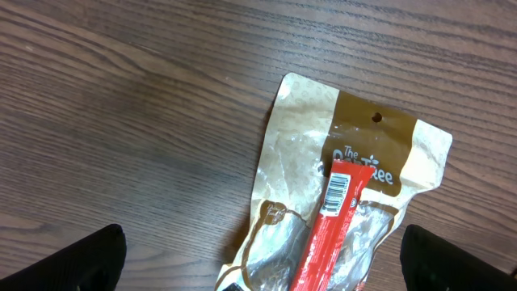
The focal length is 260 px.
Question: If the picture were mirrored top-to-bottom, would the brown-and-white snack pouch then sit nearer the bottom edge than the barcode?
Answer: yes

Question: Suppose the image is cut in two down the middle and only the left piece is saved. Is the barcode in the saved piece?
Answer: no

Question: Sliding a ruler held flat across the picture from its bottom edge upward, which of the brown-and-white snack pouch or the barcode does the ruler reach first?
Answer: the barcode

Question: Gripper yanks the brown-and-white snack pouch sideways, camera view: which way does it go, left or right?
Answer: left

